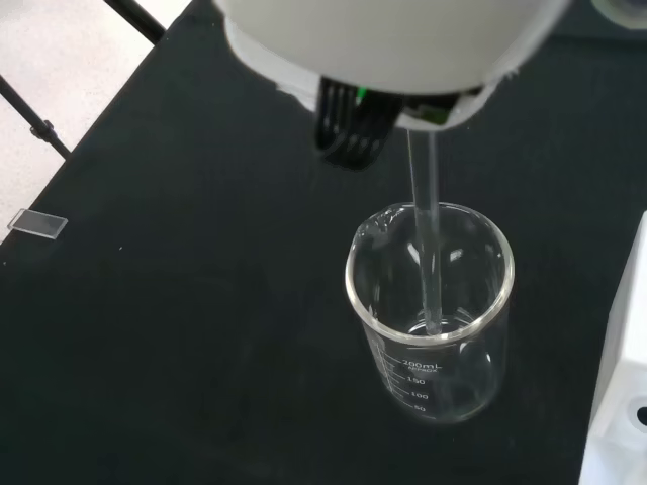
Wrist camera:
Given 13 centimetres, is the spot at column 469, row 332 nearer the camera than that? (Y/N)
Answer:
N
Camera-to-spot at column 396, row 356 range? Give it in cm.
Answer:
approx. 25.5 centimetres
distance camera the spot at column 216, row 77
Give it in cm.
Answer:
approx. 52.1 centimetres
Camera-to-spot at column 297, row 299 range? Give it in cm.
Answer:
approx. 37.3 centimetres
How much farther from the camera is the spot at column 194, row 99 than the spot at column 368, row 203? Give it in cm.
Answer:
approx. 10.2 centimetres
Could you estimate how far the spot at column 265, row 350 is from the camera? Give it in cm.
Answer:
approx. 35.7 centimetres
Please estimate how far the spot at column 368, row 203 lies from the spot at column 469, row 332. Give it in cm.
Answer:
approx. 18.7 centimetres
